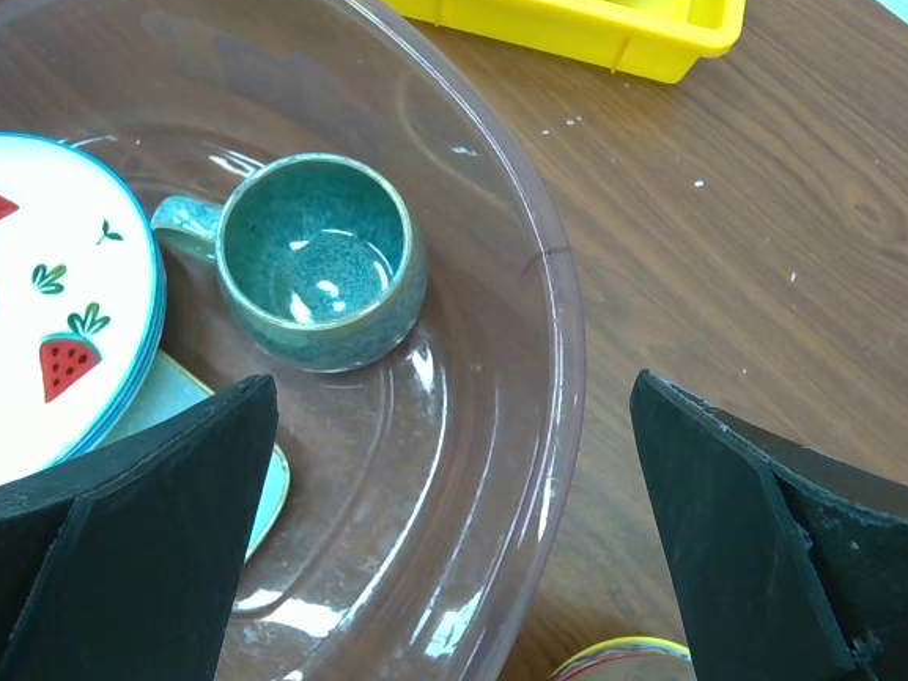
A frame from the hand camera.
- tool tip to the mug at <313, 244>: 0.241 m.
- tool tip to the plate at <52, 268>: 0.279 m.
